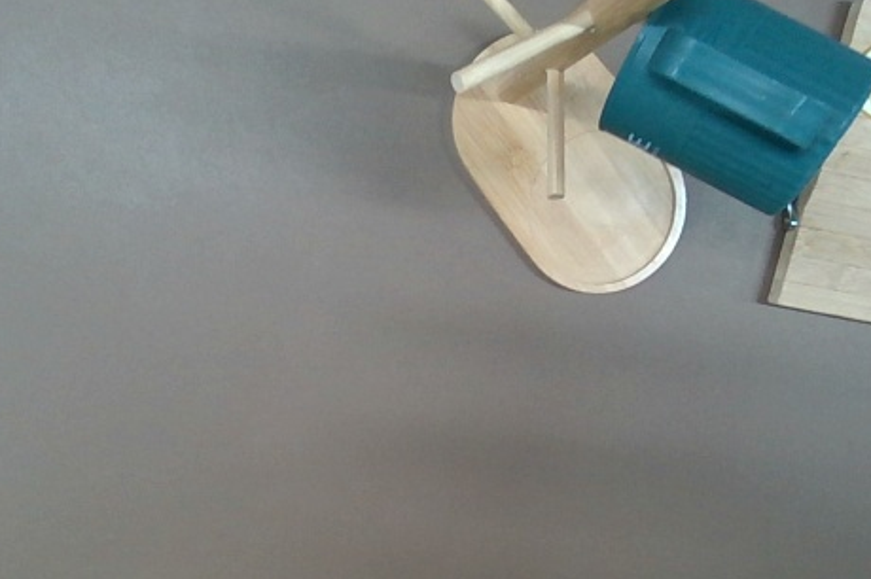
To grasp the teal cup, the gripper must open about 9cm.
